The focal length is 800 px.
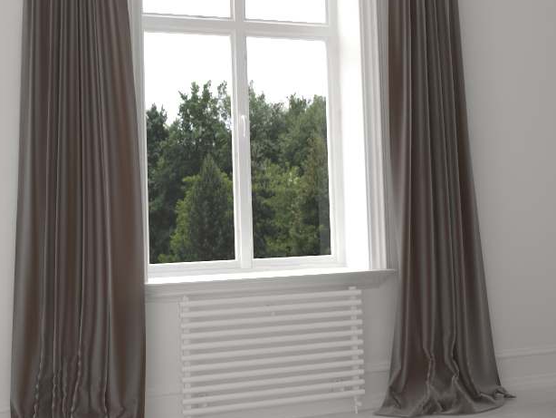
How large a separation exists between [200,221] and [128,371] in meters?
0.94

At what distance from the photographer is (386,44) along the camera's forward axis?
4.09 meters

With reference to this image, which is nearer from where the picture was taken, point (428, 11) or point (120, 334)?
point (120, 334)

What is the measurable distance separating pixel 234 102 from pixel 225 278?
3.22ft

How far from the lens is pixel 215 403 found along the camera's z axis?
12.3ft

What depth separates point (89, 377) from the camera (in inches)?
137

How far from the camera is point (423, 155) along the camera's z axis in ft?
13.0

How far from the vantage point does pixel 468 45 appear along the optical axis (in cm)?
425

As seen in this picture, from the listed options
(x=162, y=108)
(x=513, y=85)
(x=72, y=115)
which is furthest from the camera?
(x=513, y=85)

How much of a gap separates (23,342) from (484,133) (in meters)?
2.52

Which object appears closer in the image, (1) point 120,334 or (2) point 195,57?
(1) point 120,334

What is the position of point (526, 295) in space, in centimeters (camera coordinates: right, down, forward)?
(134, 46, 433)

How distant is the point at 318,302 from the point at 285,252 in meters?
0.51

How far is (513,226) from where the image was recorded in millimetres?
4311

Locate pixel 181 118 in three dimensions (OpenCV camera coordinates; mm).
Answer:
(-491, -462, 4093)

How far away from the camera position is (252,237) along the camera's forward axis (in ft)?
13.7

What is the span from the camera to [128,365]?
3.46 m

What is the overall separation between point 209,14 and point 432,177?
1.42 m

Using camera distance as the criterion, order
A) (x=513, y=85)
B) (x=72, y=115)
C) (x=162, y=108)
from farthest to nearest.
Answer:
1. (x=513, y=85)
2. (x=162, y=108)
3. (x=72, y=115)

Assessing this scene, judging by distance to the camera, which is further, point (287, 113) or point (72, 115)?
point (287, 113)

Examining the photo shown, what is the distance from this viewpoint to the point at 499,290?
427cm

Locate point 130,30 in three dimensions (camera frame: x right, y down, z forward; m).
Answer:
(-0.67, -0.82, 3.66)

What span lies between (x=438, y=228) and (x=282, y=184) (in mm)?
853
